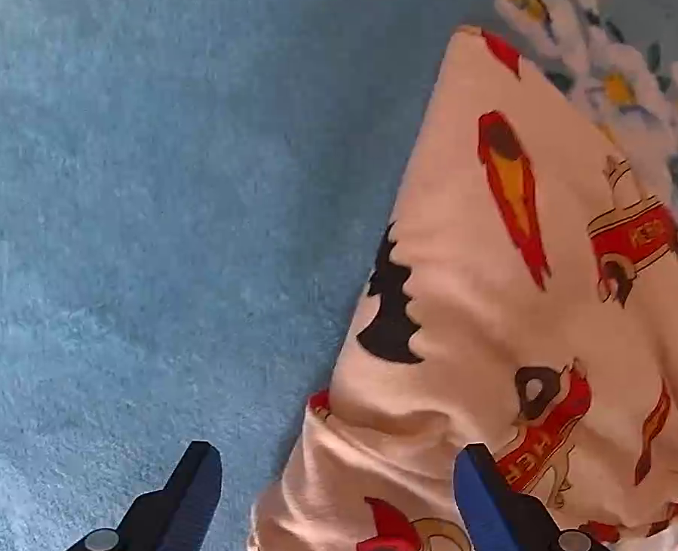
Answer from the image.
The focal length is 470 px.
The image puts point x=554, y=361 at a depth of 14.4 cm.
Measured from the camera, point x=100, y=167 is 11.6 cm away.
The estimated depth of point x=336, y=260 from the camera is 13.8 cm.
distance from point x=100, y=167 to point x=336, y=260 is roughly 7.5 cm
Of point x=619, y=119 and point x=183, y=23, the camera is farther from point x=619, y=119.
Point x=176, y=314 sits 12.5 cm from the camera.
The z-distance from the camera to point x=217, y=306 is 12.9 cm.
